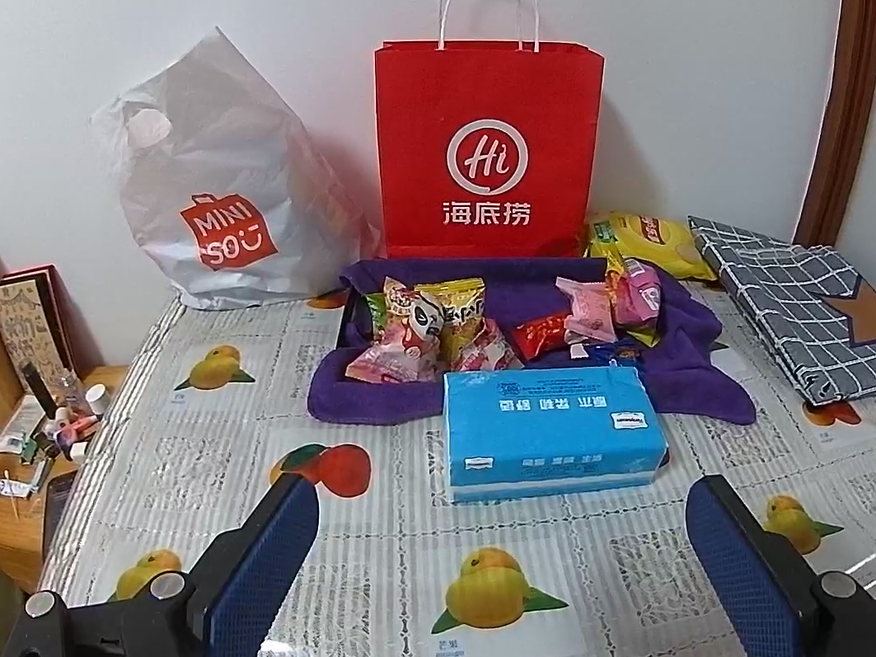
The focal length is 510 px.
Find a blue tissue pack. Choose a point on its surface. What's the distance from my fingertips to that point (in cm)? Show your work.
Where the fingertips would meet: pixel (500, 474), depth: about 13.1 cm
Blue tissue pack: pixel (553, 434), depth: about 34.0 cm
Forward = object depth - fingertip depth = 34.0 - 13.1 = 20.9 cm
Right of the fingertips: about 3.6 cm
Down from the fingertips: about 2.8 cm
Distance = sqrt(forward^2 + right^2 + down^2) = sqrt(20.9^2 + 3.6^2 + 2.8^2) = 21.4 cm
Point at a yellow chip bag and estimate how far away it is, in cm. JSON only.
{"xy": [648, 244], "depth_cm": 61.5}
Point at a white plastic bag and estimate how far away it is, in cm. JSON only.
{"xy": [223, 190], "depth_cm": 42.2}
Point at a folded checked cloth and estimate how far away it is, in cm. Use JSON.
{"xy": [817, 306], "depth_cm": 57.3}
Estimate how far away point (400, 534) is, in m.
0.333
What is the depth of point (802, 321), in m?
0.536
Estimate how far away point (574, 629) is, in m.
0.279
